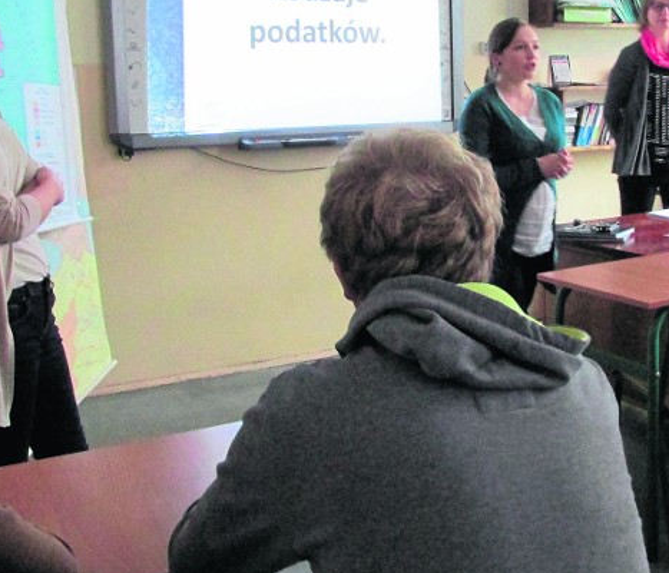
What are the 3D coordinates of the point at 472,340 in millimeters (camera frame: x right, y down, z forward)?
(135, 53, 868)

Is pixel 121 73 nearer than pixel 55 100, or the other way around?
pixel 55 100

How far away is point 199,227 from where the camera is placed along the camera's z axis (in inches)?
160

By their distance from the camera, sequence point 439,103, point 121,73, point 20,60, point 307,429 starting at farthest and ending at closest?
point 439,103 > point 121,73 > point 20,60 > point 307,429

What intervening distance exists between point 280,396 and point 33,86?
7.18 ft

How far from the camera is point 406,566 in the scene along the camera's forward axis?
849mm

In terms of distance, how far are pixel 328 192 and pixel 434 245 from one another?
14 centimetres

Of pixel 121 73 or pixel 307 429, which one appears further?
pixel 121 73

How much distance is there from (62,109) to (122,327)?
1.26 metres

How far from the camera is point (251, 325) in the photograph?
168 inches

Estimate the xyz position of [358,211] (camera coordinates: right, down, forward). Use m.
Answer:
(0.03, -0.08, 0.98)

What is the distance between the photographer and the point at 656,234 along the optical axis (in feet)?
10.7

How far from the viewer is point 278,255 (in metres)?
4.27

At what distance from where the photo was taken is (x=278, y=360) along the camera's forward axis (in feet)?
14.3

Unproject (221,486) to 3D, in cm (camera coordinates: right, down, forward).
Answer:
(-12, 21, 94)

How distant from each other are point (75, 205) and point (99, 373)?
26.1 inches

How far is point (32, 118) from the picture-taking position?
275 cm

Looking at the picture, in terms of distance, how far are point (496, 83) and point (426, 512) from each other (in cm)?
260

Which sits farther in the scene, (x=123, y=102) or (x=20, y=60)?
(x=123, y=102)

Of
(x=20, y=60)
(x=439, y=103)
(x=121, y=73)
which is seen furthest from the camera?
(x=439, y=103)

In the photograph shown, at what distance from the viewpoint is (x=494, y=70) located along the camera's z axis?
3229 millimetres

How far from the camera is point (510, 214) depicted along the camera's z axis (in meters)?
3.18

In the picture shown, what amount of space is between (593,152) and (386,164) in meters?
4.38
